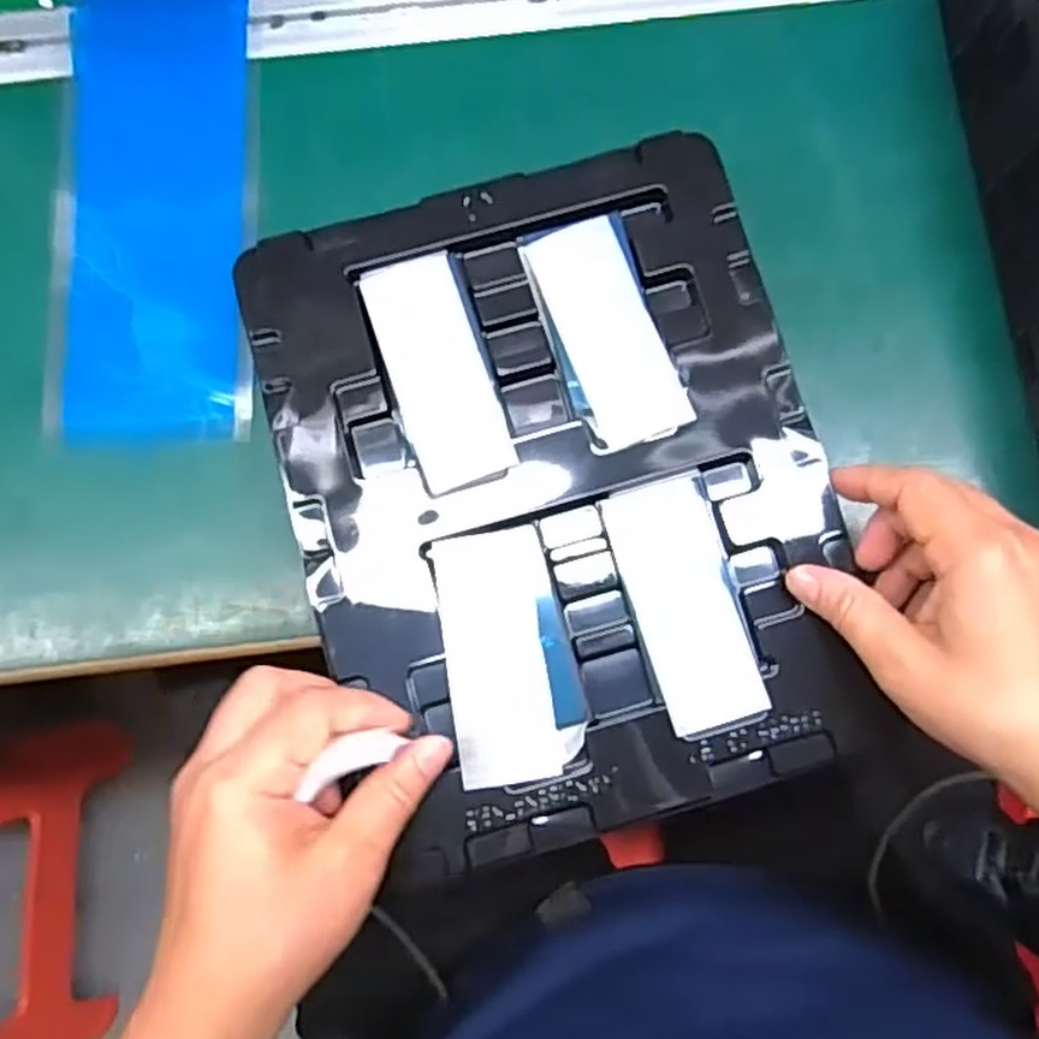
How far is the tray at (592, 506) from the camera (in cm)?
36.6
